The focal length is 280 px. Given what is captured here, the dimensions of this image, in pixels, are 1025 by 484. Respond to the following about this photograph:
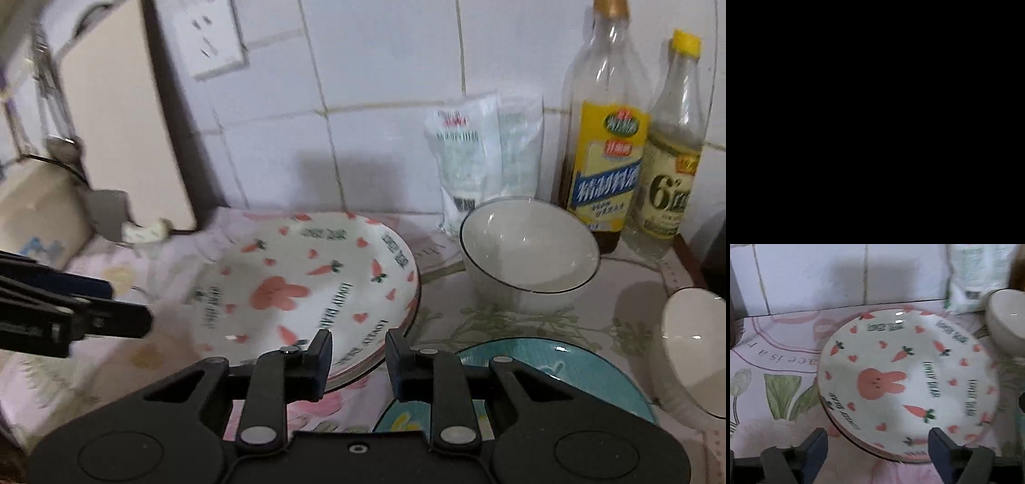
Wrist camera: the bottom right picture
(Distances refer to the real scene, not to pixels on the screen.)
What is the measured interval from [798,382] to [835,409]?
82 mm

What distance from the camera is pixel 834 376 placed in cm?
29.4

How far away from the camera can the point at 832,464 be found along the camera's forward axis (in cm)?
26.3

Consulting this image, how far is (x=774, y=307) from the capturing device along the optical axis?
0.39 meters

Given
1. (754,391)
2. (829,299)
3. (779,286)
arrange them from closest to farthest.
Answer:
(754,391) → (779,286) → (829,299)

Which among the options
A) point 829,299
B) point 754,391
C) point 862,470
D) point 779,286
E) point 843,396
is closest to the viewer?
point 862,470

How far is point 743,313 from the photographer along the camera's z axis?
38.1 centimetres

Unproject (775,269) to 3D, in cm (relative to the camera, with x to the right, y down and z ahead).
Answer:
(-13.7, -12.9, 34.3)

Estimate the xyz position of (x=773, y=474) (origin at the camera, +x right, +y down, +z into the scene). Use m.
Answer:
(-0.033, 0.035, 0.078)

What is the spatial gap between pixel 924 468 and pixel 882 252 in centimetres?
27.9

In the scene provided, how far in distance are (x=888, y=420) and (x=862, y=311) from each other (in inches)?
7.27

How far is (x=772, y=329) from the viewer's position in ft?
1.21

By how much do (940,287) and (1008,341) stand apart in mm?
150

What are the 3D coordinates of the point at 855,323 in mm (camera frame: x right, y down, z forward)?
(-26, -50, 334)

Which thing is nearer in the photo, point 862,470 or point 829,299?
point 862,470

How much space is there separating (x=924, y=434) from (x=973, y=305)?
0.728 ft

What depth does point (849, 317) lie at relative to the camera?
395 millimetres

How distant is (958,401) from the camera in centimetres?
29.9

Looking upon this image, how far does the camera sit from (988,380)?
29.5 centimetres

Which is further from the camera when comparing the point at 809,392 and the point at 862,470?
the point at 809,392

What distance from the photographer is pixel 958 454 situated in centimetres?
10.5

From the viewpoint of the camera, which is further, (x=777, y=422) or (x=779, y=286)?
(x=779, y=286)

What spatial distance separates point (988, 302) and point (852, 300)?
0.651ft
